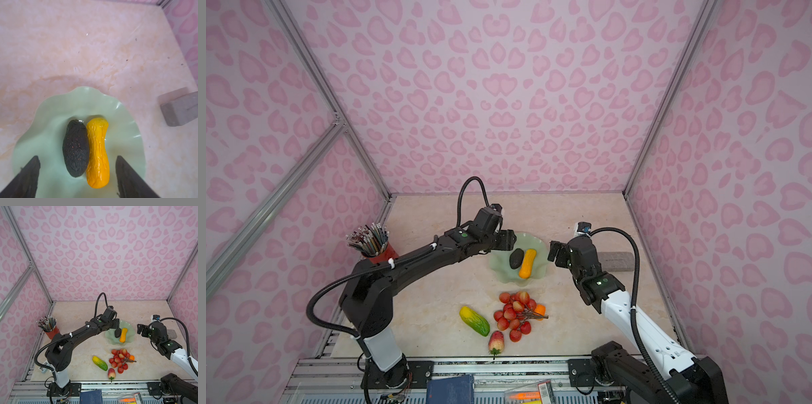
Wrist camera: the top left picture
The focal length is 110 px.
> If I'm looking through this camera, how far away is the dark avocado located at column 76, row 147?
It's about 18.4 centimetres away.
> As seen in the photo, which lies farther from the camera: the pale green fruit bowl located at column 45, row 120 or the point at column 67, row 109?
The point at column 67, row 109.
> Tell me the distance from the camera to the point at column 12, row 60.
The depth is 20.6 centimetres.
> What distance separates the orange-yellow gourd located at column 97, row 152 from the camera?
Somewhere near 20.4 centimetres.
